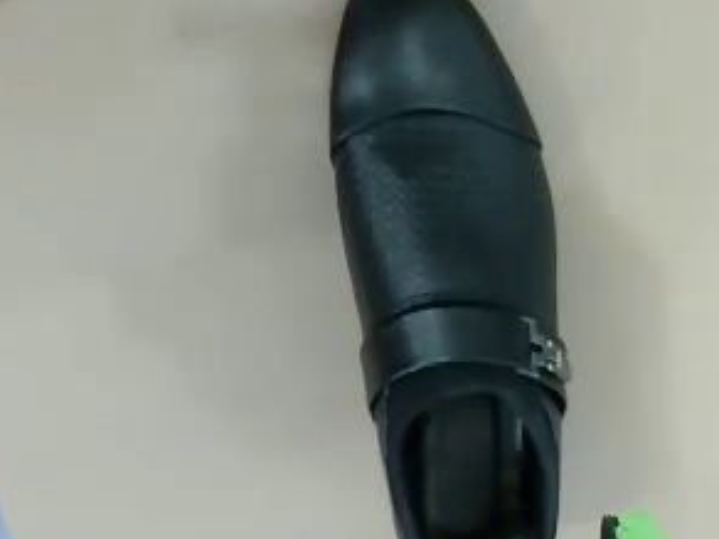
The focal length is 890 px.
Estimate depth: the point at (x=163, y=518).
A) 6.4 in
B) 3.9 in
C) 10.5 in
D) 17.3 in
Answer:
D
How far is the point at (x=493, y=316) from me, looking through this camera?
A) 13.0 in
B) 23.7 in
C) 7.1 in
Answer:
A
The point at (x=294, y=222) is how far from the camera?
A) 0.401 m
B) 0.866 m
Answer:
A
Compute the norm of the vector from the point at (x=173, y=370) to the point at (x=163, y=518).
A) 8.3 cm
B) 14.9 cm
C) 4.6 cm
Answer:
A
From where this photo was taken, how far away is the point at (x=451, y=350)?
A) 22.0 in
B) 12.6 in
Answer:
B
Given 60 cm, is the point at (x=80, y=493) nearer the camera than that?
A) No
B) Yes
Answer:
B
